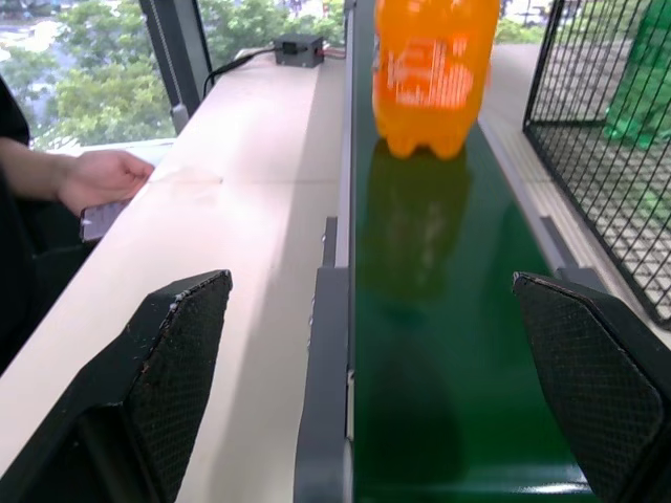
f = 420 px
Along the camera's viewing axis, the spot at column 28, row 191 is 54 centimetres out.
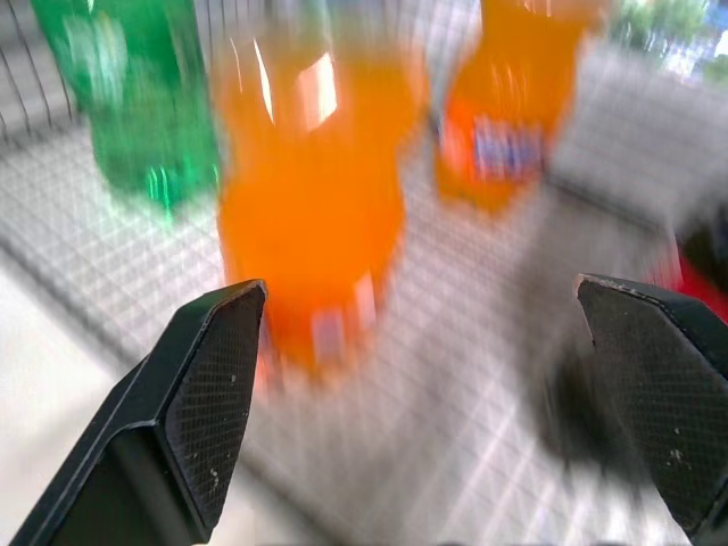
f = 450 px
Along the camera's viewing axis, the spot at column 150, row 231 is 24 centimetres out.
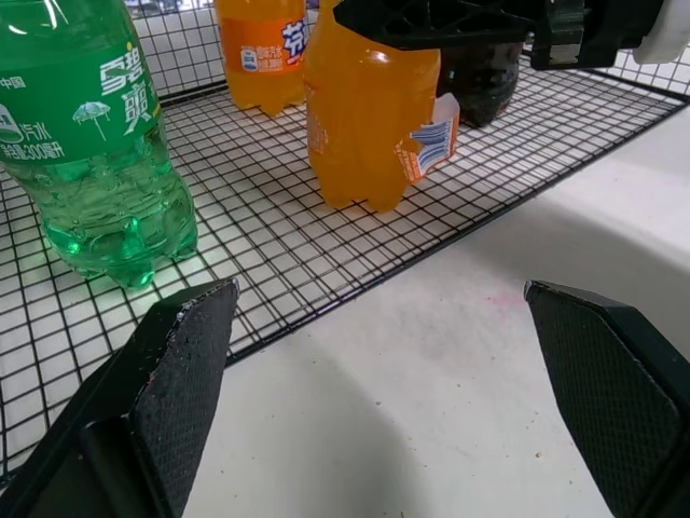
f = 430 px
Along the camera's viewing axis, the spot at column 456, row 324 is 18 centimetres out.
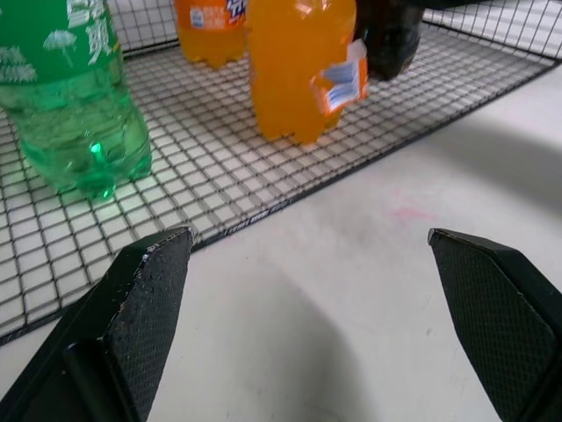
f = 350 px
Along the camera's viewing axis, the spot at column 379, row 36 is 27 centimetres out.
